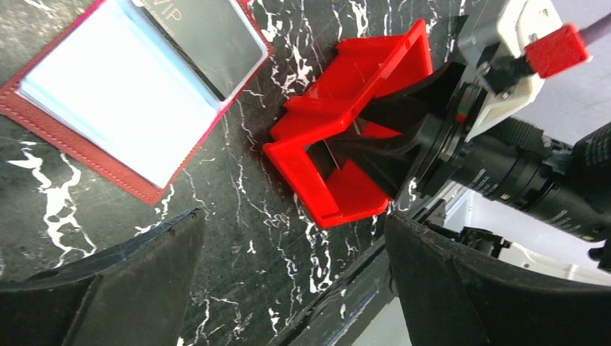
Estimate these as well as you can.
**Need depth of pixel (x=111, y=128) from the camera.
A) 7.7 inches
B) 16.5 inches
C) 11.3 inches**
A

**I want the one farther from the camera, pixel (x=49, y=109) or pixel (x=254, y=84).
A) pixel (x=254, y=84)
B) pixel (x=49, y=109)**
A

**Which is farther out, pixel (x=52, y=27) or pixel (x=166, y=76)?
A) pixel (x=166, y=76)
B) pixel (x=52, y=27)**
A

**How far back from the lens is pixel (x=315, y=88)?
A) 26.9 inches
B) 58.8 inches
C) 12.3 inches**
C

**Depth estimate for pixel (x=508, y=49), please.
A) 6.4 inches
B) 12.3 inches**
A

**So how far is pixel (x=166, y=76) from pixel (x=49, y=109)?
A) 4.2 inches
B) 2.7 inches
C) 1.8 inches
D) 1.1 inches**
B

